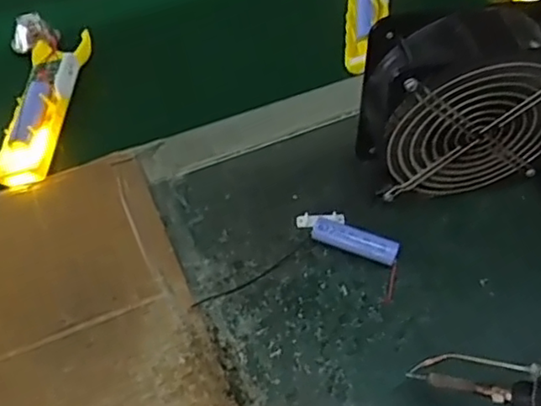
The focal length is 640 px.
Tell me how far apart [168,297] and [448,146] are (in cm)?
22.3

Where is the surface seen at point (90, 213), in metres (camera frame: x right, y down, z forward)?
(-0.132, 0.008, 0.491)

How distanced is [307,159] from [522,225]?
0.585ft

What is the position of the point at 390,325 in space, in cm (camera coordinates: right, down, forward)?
(8.5, 8.7, 44.8)

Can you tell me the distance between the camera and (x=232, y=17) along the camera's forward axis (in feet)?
2.258

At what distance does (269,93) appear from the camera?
69.3 cm

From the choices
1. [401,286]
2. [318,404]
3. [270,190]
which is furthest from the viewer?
[270,190]

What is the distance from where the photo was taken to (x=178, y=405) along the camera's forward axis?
414 mm

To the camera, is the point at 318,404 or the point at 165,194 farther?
the point at 165,194

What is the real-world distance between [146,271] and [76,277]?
0.048m

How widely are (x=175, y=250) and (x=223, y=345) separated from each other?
0.082 metres

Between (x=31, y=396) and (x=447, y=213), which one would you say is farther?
(x=447, y=213)

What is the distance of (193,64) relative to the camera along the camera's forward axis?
728 mm

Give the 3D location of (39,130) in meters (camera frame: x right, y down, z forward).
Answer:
(-0.178, -0.056, 0.516)

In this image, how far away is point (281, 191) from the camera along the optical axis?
1.681 ft

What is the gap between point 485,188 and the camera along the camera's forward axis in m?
0.489

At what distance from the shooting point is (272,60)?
0.676 meters

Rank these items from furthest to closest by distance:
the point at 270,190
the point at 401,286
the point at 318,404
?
the point at 270,190 → the point at 401,286 → the point at 318,404

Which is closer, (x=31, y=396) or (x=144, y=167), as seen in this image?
(x=31, y=396)

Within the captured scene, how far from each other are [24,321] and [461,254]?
1.025 ft

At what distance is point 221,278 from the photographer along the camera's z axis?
47.2cm

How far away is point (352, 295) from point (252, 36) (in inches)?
13.36

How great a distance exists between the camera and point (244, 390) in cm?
42.3
